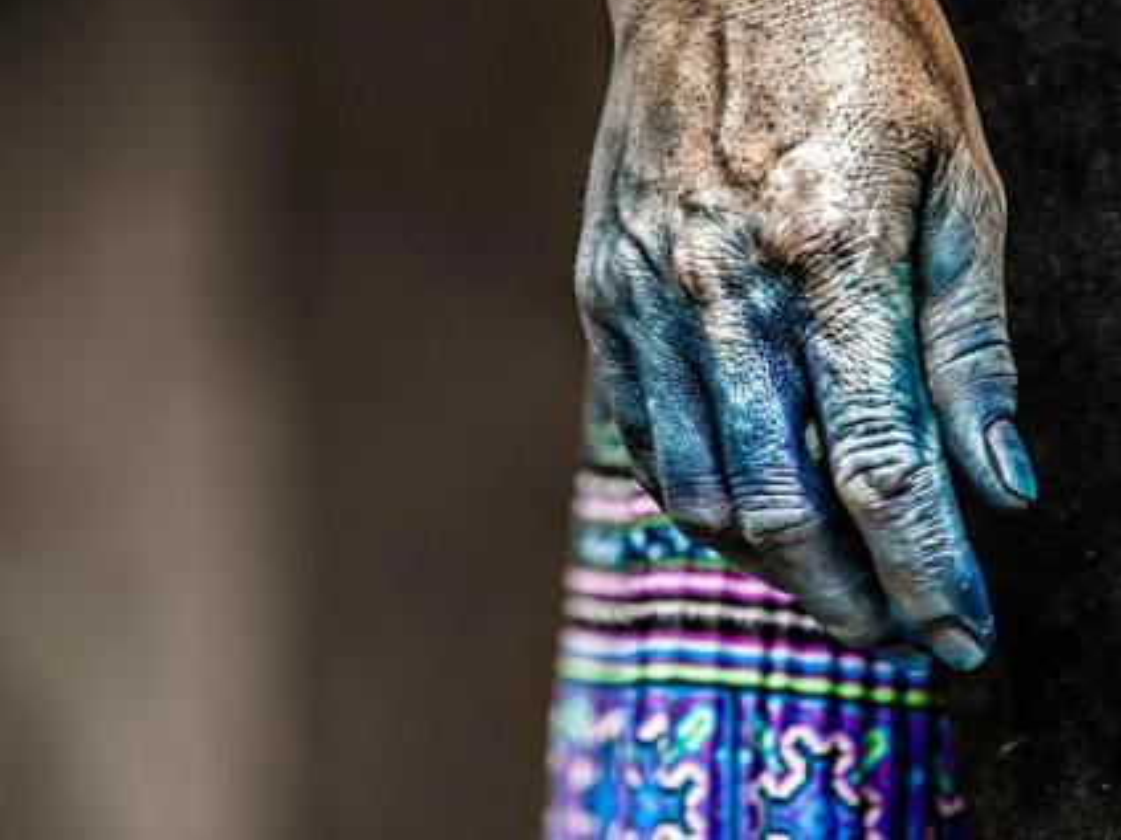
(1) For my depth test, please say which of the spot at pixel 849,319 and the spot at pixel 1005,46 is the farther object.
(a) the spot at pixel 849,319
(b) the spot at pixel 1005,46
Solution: (b) the spot at pixel 1005,46
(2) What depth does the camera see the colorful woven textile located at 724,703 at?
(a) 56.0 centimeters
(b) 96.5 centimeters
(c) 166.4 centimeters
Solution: (b) 96.5 centimeters
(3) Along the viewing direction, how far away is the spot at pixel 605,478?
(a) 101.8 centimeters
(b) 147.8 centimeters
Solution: (a) 101.8 centimeters
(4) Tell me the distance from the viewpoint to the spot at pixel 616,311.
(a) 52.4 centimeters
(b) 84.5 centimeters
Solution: (b) 84.5 centimeters
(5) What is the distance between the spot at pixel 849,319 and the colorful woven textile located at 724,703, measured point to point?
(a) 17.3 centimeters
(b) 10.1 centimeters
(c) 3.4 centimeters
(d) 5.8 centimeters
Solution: (a) 17.3 centimeters
